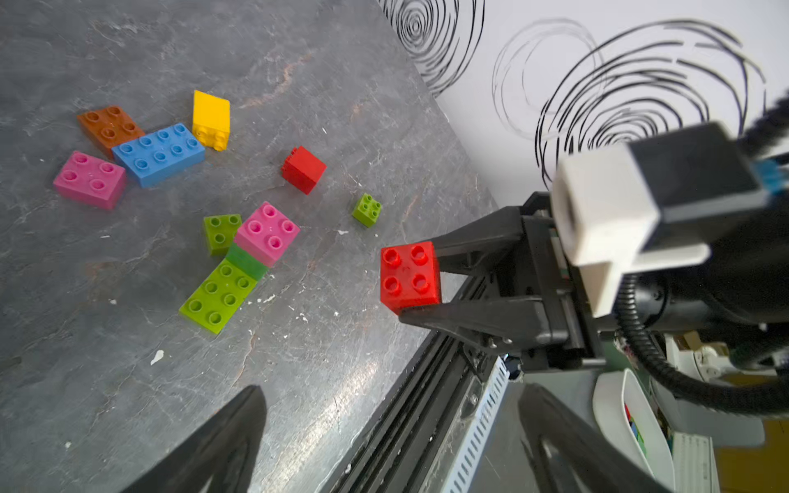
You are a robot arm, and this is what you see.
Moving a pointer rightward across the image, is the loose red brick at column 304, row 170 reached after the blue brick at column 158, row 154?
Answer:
Yes
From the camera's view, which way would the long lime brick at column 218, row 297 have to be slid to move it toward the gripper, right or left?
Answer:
Right
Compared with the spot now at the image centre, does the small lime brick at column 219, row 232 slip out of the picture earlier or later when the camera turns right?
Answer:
Earlier
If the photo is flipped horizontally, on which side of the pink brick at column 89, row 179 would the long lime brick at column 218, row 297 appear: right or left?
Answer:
Left
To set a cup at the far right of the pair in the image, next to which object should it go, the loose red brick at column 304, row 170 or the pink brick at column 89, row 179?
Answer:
The loose red brick
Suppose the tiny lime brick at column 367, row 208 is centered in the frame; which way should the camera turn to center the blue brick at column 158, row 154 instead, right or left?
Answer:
Left
